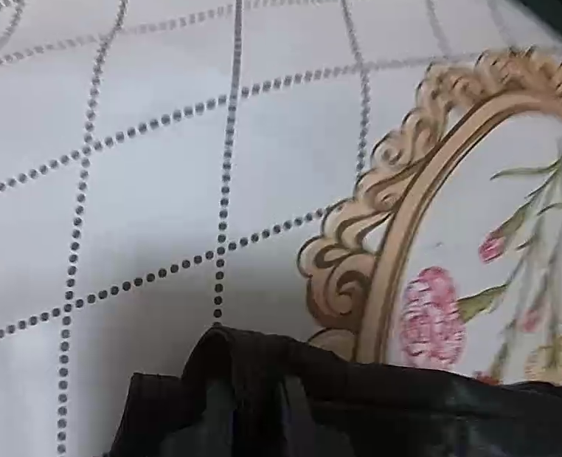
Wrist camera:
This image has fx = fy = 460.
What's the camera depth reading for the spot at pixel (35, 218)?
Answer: 5.9 inches.
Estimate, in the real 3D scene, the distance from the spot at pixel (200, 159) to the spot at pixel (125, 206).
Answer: 1.3 inches.
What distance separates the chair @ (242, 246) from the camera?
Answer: Not found.
